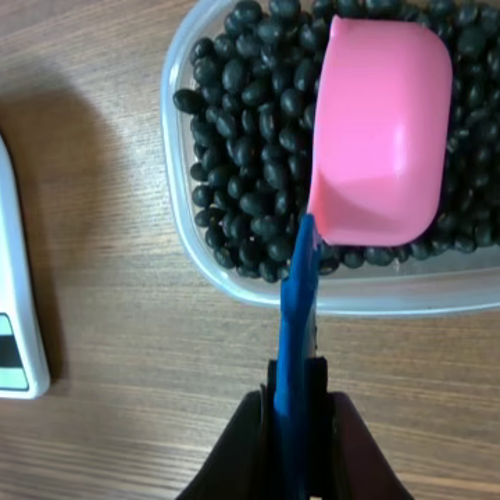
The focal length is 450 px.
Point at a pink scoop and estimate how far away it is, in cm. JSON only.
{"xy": [385, 78], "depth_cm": 12.4}
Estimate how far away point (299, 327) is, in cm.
8.7
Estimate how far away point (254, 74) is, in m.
0.16
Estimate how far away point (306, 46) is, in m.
0.15
